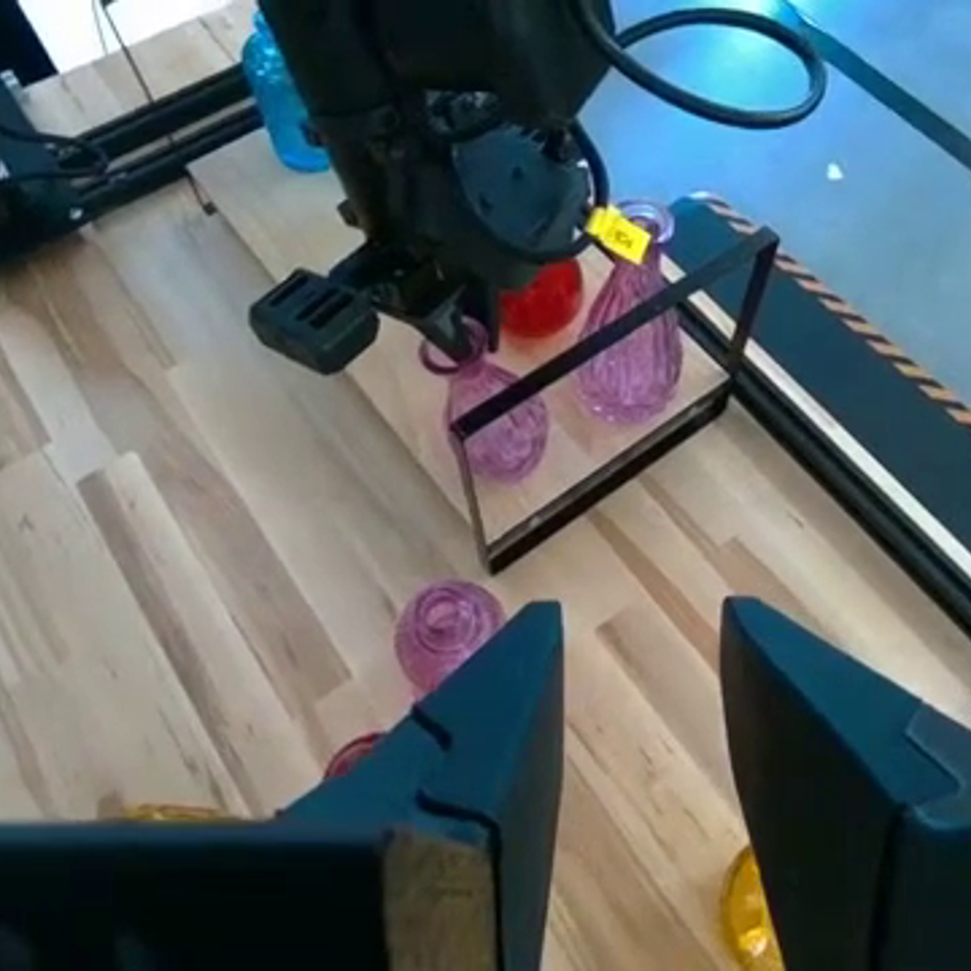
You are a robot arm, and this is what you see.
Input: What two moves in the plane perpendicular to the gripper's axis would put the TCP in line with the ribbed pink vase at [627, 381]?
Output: 2.6 cm right, then 7.3 cm down
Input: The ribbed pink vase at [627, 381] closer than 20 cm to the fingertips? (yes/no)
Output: no
